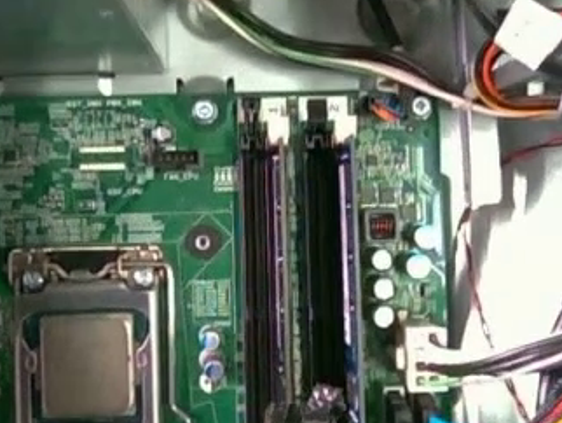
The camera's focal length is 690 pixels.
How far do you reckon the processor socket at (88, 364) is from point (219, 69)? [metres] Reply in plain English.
The segment joining the processor socket at (88, 364) and point (219, 69) has a length of 0.107 m.
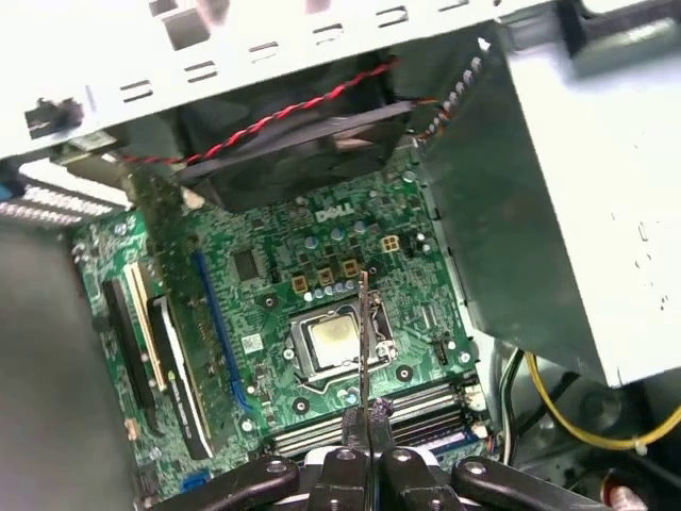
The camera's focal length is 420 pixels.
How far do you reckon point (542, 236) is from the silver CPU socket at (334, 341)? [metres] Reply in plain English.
The segment joining point (542, 236) and the silver CPU socket at (334, 341) has a length of 0.159 m.
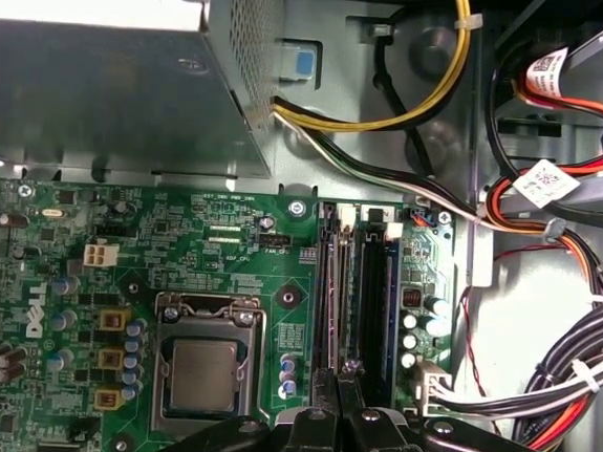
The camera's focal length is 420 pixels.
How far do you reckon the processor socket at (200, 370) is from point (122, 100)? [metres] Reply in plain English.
The segment joining the processor socket at (200, 370) and point (122, 100) has a length of 0.137 m.
